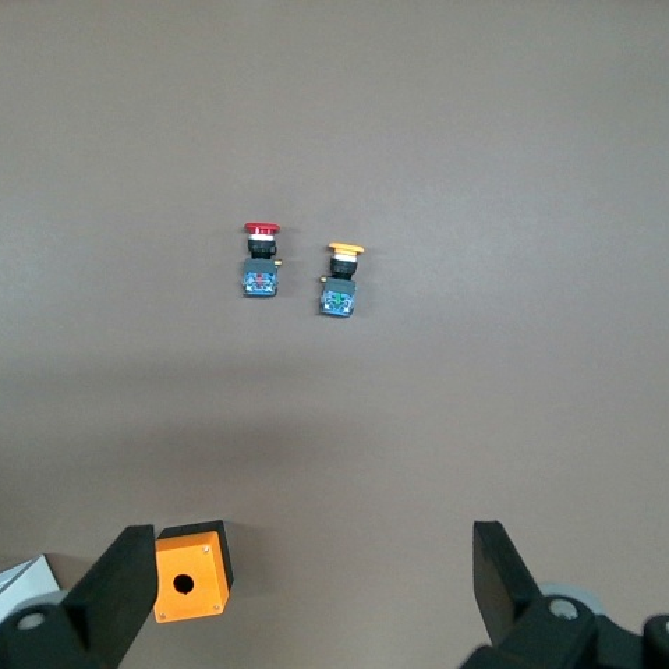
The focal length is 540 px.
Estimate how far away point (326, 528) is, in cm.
62.7
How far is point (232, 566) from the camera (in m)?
0.629
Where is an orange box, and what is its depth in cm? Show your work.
Pixel: (190, 551)
Opposite edges: (183, 525), (196, 616)
Apparent span = √((196 - 183)² + (616 - 525)²) = 92 px
Real span ≈ 9.7 cm
Distance from the camera = focal length × real span / apparent span = 540 × 9.7 / 92 = 56.9 cm
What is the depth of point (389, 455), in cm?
62.2
